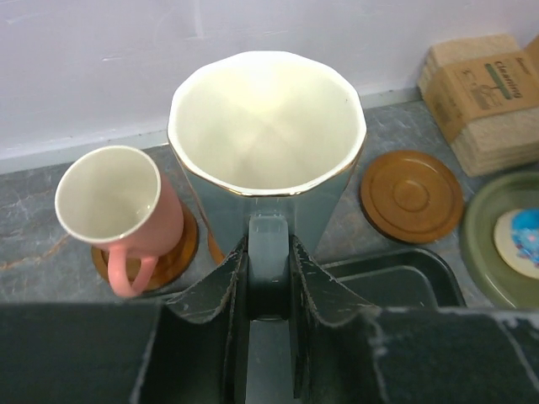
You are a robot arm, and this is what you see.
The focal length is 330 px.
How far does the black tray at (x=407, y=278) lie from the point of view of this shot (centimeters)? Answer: About 33.0 centimeters.
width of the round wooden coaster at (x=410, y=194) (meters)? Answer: About 0.108 meters.
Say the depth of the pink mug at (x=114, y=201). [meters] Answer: About 0.317 meters.
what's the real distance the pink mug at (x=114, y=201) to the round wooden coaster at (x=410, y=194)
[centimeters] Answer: About 30.6 centimeters.
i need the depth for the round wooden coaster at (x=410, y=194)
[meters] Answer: About 0.360 meters.
